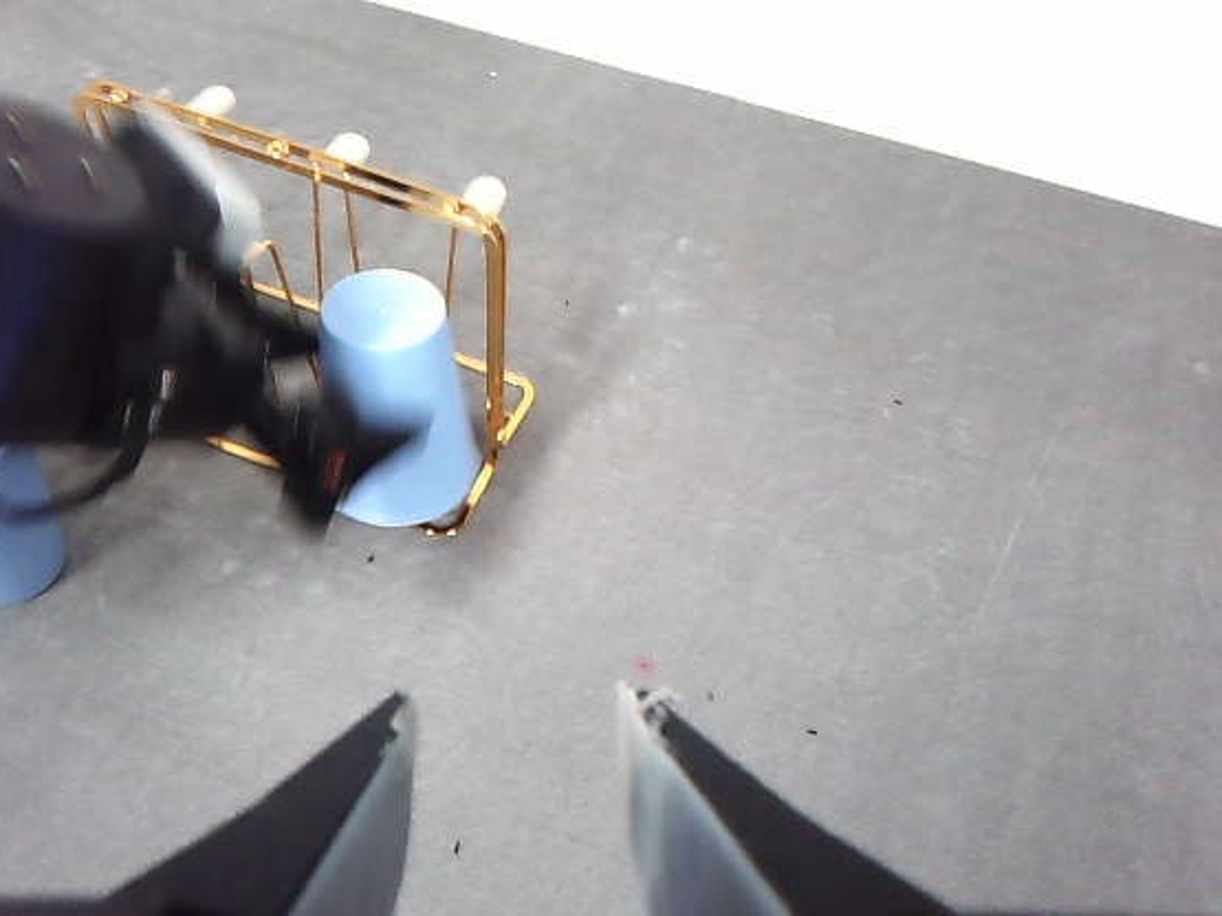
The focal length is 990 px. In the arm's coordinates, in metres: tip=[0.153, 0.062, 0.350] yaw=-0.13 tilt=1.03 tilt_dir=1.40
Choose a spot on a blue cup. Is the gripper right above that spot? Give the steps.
Blue cup: pixel (388, 342)
Going straight down, the gripper lands: below the image
Offset right in the image ≈ -0.051 m
Offset up in the image ≈ 0.277 m
Image right, in the arm's axes = (cos(yaw), sin(yaw)) = (cos(-0.13), sin(-0.13)) = (0.992, -0.130)
Image up, in the arm's axes = (-sin(yaw), cos(yaw)) = (0.130, 0.992)
Move = offset right × image right + offset up × image up = -0.051 × (0.992, -0.130) + 0.277 × (0.130, 0.992) = (-0.015, 0.281) m
New position = tip + move = (0.153, 0.062) + (-0.015, 0.281) = (0.138, 0.343) m
Distance to move = √((-0.015)² + 0.281²) = 0.281 m
Lined up (within 0.02 m)? 0.281 ≥ 0.02, so no
